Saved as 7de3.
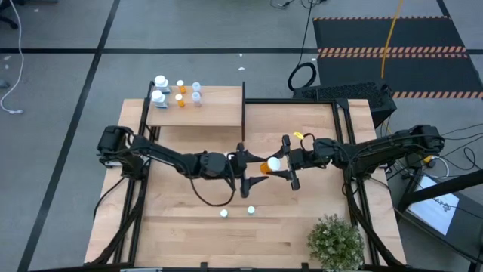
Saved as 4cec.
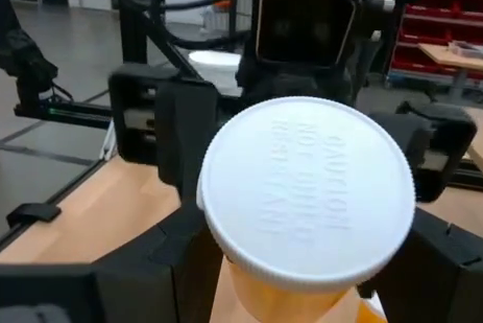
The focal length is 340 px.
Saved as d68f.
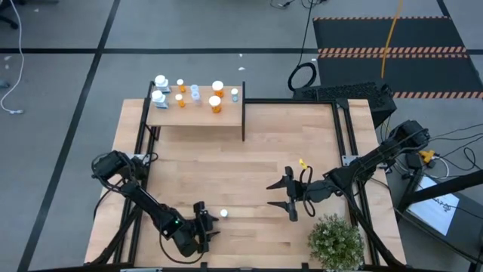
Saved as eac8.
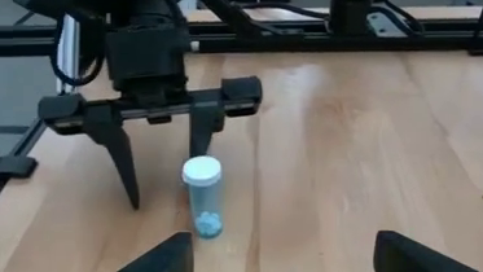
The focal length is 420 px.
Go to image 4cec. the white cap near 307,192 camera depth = 66 millimeters
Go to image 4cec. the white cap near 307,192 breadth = 42 millimeters
